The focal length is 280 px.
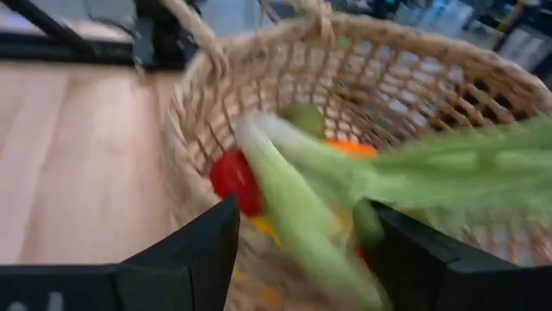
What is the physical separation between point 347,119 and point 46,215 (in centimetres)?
38.2

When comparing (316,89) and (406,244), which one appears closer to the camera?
(406,244)

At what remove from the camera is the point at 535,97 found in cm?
21.0

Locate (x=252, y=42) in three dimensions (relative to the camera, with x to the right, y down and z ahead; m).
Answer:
(-0.019, -0.095, 0.234)

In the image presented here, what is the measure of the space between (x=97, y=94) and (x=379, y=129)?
442mm

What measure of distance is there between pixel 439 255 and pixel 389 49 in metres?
0.26

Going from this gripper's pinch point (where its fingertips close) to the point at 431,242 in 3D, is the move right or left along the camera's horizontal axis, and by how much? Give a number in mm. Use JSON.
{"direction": "right", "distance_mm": 28}

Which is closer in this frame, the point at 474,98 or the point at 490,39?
the point at 474,98

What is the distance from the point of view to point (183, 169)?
14.3cm

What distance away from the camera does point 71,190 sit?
326mm

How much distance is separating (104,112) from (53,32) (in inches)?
6.68

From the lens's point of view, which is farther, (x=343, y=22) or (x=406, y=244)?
(x=343, y=22)

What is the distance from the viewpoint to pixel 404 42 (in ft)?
0.84

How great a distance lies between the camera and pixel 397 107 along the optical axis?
351mm

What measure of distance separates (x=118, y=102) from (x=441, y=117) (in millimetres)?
466

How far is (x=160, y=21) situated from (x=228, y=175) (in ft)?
1.26

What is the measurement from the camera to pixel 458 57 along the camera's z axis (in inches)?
9.56

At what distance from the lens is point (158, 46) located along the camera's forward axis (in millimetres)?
530

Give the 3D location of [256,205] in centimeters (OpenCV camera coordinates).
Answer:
(-1.8, 4.6, 27.3)

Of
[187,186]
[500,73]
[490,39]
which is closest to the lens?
[187,186]

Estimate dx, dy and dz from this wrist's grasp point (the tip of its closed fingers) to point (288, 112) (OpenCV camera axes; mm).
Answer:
(7, -75, 247)

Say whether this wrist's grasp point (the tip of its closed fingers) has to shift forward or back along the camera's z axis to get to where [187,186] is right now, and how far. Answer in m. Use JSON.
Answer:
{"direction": "forward", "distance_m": 0.033}

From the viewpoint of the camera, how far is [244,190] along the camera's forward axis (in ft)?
0.89

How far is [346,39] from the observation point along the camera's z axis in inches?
10.81

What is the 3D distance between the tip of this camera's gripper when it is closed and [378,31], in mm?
218

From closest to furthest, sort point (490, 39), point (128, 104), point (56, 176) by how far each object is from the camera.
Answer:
point (56, 176)
point (128, 104)
point (490, 39)

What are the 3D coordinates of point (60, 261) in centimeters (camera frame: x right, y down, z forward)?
(-20.9, 10.1, 27.1)
